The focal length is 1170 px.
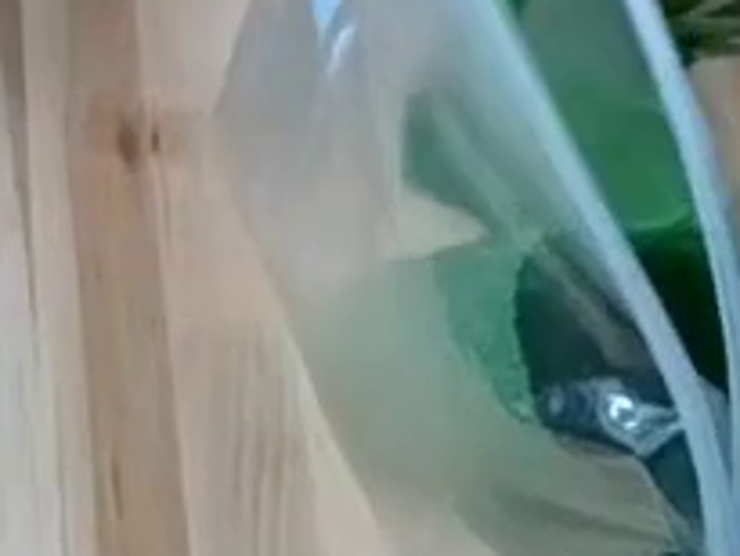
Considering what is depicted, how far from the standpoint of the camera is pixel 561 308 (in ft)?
0.409

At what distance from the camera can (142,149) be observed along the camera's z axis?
504mm

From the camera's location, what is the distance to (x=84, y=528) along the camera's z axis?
0.416m

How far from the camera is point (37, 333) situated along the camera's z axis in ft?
1.492

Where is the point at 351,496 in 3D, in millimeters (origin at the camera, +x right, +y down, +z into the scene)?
(-6, 79, 429)

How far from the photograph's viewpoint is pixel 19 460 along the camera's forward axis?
427 millimetres

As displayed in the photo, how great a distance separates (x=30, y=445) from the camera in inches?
16.96

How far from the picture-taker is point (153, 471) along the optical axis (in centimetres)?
42.9

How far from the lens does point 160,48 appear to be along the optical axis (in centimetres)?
53.2

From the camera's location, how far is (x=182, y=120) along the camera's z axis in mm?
512

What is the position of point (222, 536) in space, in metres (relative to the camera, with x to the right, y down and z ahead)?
(-0.050, 0.090, 0.418)
